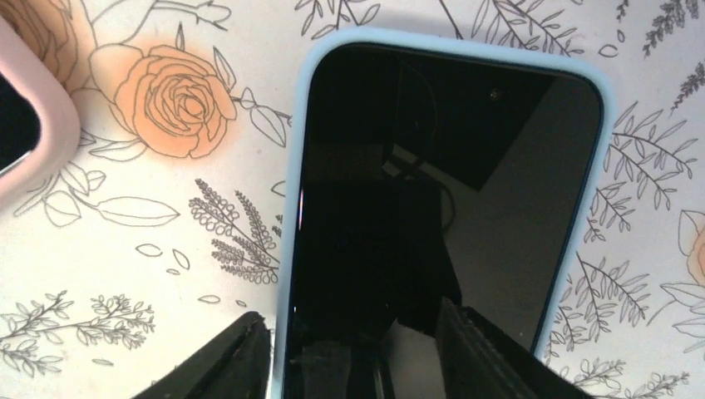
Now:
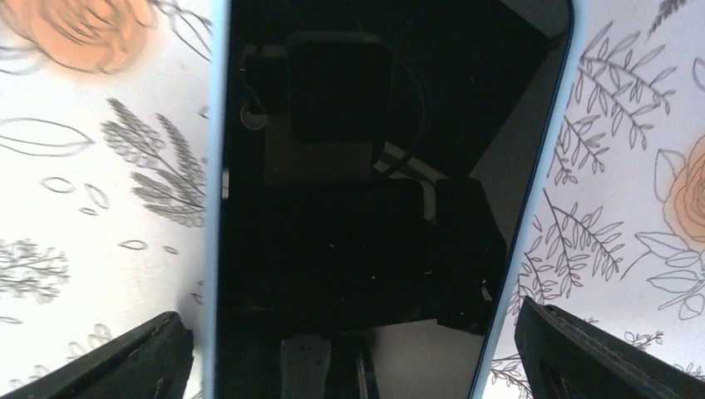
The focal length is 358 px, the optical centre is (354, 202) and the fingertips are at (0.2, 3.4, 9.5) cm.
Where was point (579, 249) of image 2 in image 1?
[606, 299]
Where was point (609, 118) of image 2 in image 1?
[635, 183]
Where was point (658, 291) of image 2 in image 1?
[683, 336]
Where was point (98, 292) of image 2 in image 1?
[177, 338]
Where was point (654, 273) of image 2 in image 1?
[679, 319]
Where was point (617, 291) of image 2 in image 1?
[643, 336]
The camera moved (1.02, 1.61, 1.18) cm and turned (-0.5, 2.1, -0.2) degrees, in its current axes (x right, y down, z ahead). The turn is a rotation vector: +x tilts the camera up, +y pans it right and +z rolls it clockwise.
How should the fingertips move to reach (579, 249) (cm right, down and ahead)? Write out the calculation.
Match in image 1: (606, 299)
Lens distortion: small
Corrected for the turn = (606, 299) rotated by (0.5, -2.1, 0.2) degrees = (586, 294)
Disparity in y = 294 - 249 = 45 px
Pixels from centre = 294 - 202 = 92 px
Depth = (focal length × move down - pixels from centre × move ahead) / disparity = (358 × 1.61 - 92 × 1.18) / 45 = (576.38 - 108.56) / 45 = 467.82 / 45 = 10.4 cm
Right of the camera = (x - centre x) × depth / focal length = (579 - 354) × 10.4 / 358 = 6.5 cm
Down from the camera = (y - centre y) × depth / focal length = (249 - 202) × 10.4 / 358 = 1.4 cm
Offset = (right, down, depth) - fingertips = (6.5, 1.4, 10.4) - (0.2, 3.4, 9.5) = (6.3, -2.0, 0.9) cm
Would closing now pinch that exact spot? no
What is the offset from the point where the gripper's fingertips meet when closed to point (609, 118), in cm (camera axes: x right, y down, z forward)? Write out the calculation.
Match in image 1: (635, 183)
Lens distortion: small
Corrected for the turn = (635, 183) rotated by (0.5, -2.1, 0.2) degrees = (615, 181)
Disparity in y = 181 - 118 = 63 px
Pixels from centre = 181 - 202 = -21 px
Depth = (focal length × move down - pixels from centre × move ahead) / disparity = (358 × 1.61 - (-21) × 1.18) / 63 = (576.38 - (-24.78)) / 63 = 601.16 / 63 = 9.5 cm
Right of the camera = (x - centre x) × depth / focal length = (609 - 354) × 9.5 / 358 = 6.8 cm
Down from the camera = (y - centre y) × depth / focal length = (118 - 202) × 9.5 / 358 = -2.2 cm
Offset = (right, down, depth) - fingertips = (6.8, -2.2, 9.5) - (0.2, 3.4, 9.5) = (6.6, -5.6, 0.0) cm
Would closing now pinch that exact spot? no
